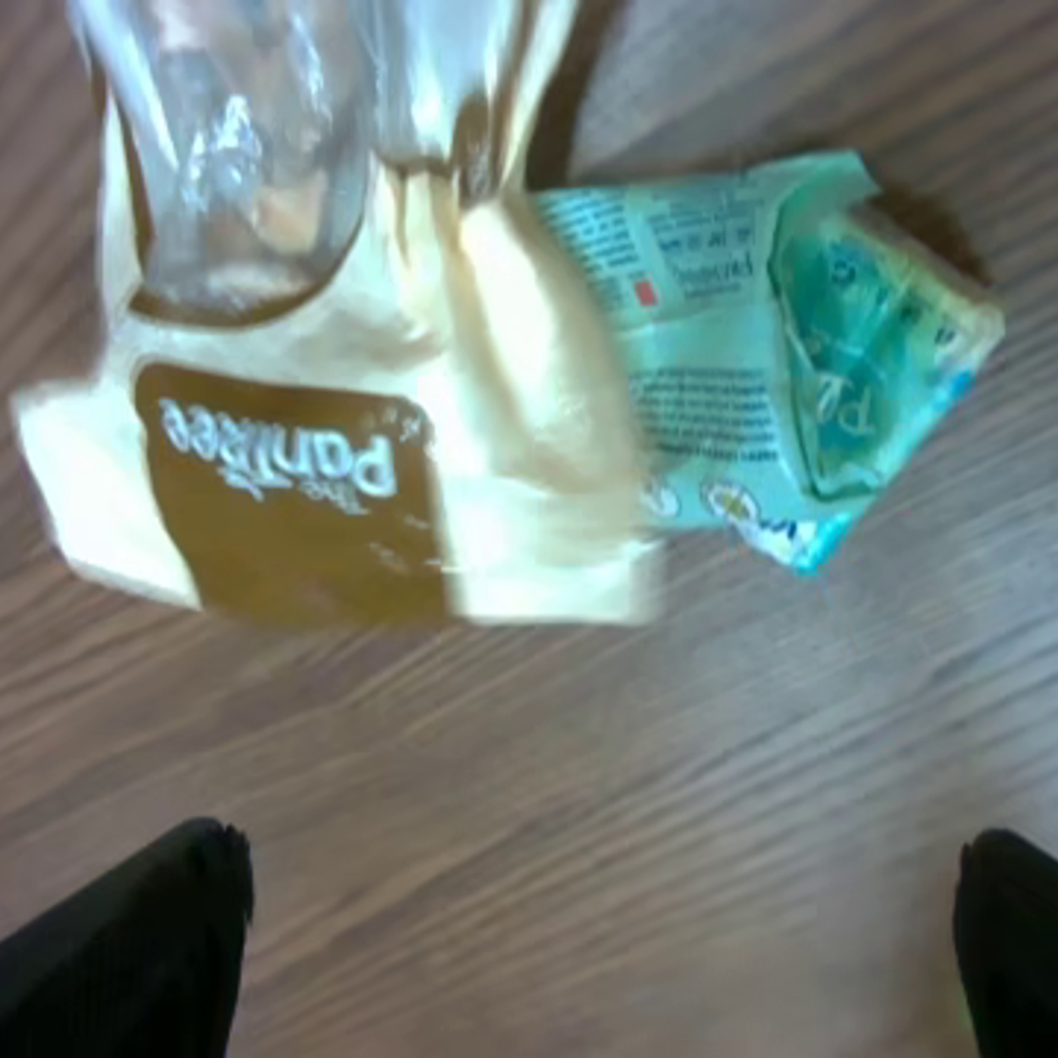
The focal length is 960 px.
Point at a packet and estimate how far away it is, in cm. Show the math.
Location: (809, 336)
Opposite edges: (738, 175), (862, 511)
Span in pixels = √((862 − 738)² + (511 − 175)²) = 358 px
Physical span ≈ 7.6 cm
Depth = focal length × physical span / span in pixels = 960 × 7.6 / 358 = 20.4 cm
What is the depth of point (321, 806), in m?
0.331
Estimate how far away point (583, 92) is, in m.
0.207
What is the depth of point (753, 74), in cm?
20.1
